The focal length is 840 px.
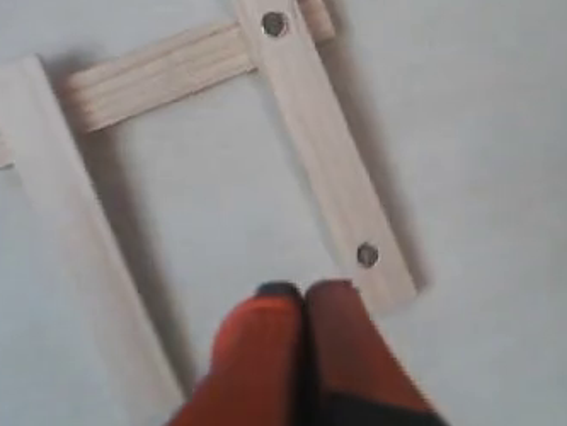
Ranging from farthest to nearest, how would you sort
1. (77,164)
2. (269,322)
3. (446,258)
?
1. (446,258)
2. (77,164)
3. (269,322)

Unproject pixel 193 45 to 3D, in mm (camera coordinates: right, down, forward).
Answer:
(-27, -50, 247)

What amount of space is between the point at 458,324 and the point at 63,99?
0.14 m

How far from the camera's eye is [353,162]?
0.813 feet

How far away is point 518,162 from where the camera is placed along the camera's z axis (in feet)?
0.86

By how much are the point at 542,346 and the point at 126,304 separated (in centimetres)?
12.7

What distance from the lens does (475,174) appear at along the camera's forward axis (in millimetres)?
262

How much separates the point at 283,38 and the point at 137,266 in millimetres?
80

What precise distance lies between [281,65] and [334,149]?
2.9cm

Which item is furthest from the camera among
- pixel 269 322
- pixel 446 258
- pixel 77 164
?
pixel 446 258

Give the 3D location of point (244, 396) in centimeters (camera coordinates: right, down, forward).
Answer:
(-0.4, 1.8, 8.8)

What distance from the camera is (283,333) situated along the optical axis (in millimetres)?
100

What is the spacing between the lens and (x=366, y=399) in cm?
8.7

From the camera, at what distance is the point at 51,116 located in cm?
23.8

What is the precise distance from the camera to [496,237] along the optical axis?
26.3 centimetres

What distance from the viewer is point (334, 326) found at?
102mm

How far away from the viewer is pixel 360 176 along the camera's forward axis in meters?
0.25

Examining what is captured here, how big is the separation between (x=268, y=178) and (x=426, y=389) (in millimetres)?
80

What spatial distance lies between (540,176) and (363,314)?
6.85 inches

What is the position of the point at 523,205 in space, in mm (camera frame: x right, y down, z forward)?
(75, -2, 263)

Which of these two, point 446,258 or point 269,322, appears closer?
point 269,322

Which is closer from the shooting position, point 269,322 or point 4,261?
point 269,322
